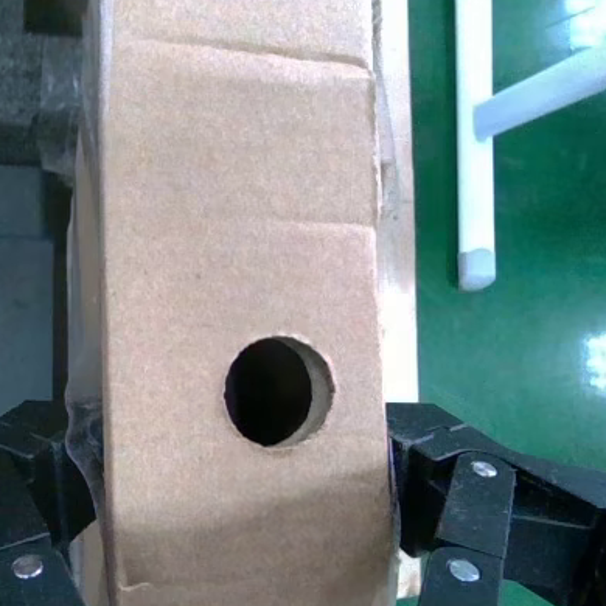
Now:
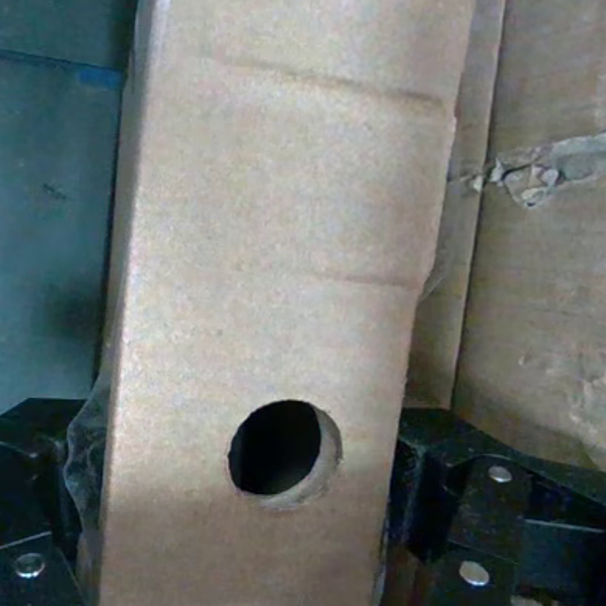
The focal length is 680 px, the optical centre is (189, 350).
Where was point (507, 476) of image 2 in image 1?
on the gripper
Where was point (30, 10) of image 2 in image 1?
out of view
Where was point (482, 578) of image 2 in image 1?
on the gripper
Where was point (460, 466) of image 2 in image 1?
on the gripper
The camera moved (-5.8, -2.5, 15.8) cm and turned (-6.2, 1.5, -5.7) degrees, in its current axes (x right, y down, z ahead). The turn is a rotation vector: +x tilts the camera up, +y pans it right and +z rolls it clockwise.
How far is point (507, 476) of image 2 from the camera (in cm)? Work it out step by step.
Same point in image 1: it moves with the camera, so can't triangulate
Estimated depth: about 10.9 cm
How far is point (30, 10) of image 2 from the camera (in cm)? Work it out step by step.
Same point in image 1: out of view, so can't triangulate
Estimated depth: about 20.4 cm
